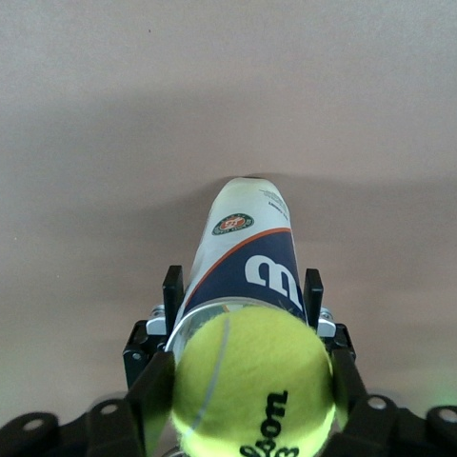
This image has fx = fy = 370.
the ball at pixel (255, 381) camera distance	5.0 inches
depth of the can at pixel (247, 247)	8.2 inches
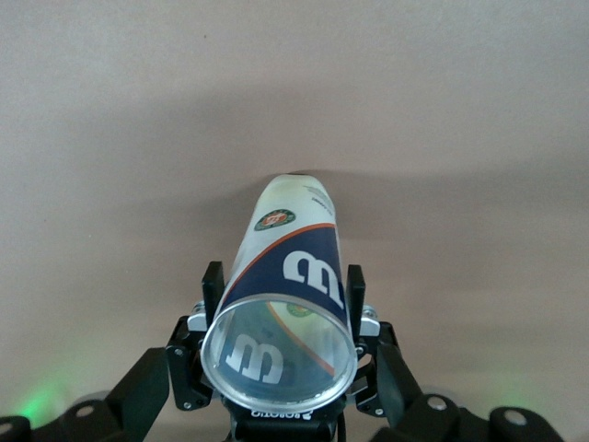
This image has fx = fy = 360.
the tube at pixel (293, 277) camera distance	6.4 inches
